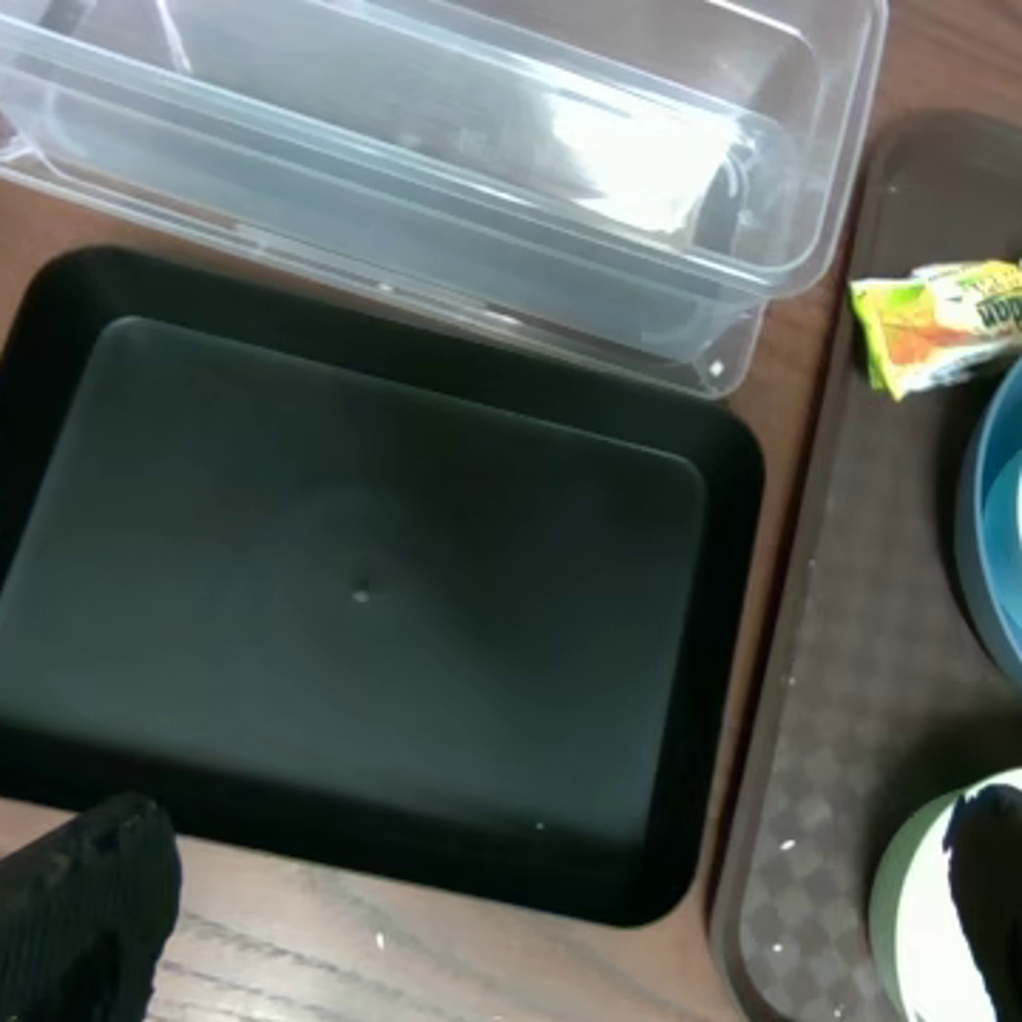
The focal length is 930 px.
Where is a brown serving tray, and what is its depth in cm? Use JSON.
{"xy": [895, 719], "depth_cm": 36.4}
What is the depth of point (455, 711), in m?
0.340
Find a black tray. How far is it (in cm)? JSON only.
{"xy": [327, 586], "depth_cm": 34.4}
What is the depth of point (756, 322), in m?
0.390
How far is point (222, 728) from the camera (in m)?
0.328
